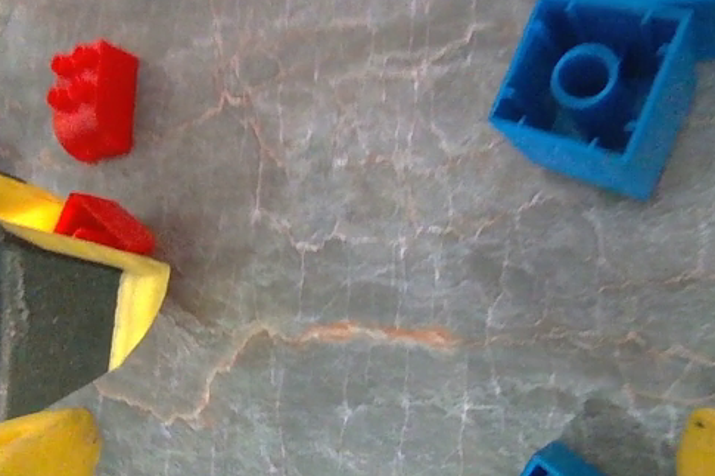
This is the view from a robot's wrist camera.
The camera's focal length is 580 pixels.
what sideways direction should the red lego at x=92, y=99 move in to be centred in the image horizontally? -> right
Does the red lego at x=92, y=99 come in narrower than 84 millimeters? (Y/N) -> Y
